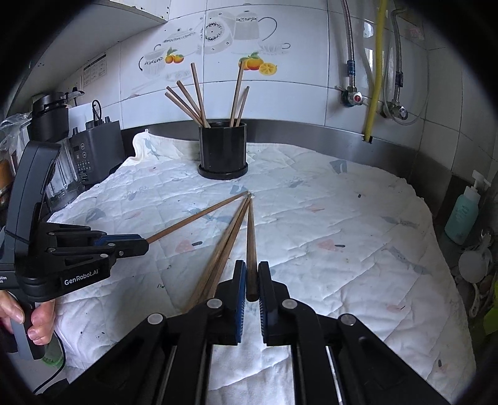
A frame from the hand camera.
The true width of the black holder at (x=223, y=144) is 9.8 centimeters.
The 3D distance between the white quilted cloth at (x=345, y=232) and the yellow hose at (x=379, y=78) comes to 41.0 centimeters.
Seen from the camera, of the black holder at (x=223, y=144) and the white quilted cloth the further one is the black holder.
